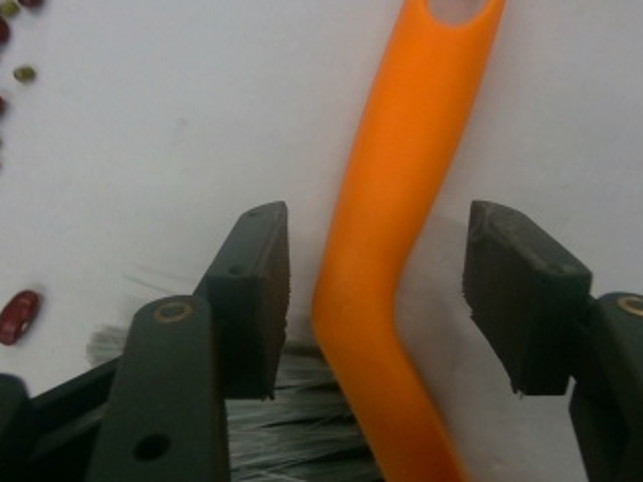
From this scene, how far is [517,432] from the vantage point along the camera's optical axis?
0.361ft

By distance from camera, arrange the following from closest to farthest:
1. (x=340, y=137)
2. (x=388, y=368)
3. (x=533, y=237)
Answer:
(x=533, y=237), (x=388, y=368), (x=340, y=137)

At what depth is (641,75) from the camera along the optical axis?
11.1 cm

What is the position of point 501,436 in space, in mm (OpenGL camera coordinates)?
(47, -51, -111)

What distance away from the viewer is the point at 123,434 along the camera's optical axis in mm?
49

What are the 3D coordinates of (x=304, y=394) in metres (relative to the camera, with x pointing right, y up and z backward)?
(-0.004, -0.039, -0.111)

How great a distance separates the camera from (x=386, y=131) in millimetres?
104

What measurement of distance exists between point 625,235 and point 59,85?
0.165m

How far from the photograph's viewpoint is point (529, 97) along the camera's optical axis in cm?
11.5

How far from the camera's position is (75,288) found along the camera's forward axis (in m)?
0.129

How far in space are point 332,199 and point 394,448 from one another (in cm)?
6.4

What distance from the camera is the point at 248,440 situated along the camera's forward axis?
0.344 feet

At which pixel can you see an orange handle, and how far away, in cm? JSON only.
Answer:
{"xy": [394, 201], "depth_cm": 10.4}

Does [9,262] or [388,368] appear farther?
[9,262]

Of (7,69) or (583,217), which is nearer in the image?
(583,217)

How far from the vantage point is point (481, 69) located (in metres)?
0.105

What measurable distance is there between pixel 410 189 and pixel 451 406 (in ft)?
0.190

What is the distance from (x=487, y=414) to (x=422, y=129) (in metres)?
0.075
